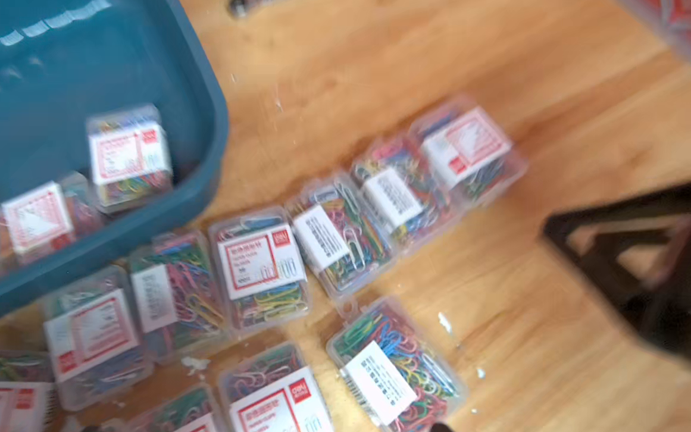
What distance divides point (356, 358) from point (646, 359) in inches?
7.39

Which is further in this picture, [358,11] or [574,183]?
[358,11]

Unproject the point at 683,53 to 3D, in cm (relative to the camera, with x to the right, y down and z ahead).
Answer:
(27.5, -12.7, 40.3)

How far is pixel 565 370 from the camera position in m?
0.282

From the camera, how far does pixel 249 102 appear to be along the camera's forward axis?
317mm

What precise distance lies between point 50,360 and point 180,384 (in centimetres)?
7.9

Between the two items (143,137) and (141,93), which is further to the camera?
(141,93)

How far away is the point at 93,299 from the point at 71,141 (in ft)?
0.427

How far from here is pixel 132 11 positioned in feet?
1.025

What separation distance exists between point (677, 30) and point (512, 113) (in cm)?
25.4

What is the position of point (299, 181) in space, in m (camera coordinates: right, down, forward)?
(-0.037, -0.024, 0.300)

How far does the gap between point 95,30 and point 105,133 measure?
0.118 meters

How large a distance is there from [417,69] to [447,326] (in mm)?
197

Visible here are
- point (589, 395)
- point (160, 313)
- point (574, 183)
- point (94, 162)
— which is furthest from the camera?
point (574, 183)

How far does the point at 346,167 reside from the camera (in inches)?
12.23

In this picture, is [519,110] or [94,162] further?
[519,110]

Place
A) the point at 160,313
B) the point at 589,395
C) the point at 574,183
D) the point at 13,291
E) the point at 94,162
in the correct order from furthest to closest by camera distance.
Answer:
the point at 574,183 > the point at 589,395 > the point at 94,162 > the point at 160,313 > the point at 13,291

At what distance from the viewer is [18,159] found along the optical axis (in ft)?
0.856

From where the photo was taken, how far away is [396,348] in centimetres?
24.4

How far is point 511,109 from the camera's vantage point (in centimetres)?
35.5

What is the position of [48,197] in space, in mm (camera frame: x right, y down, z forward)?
(-197, -12, 232)

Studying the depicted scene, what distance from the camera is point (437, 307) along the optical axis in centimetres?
28.2

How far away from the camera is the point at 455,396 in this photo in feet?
0.793
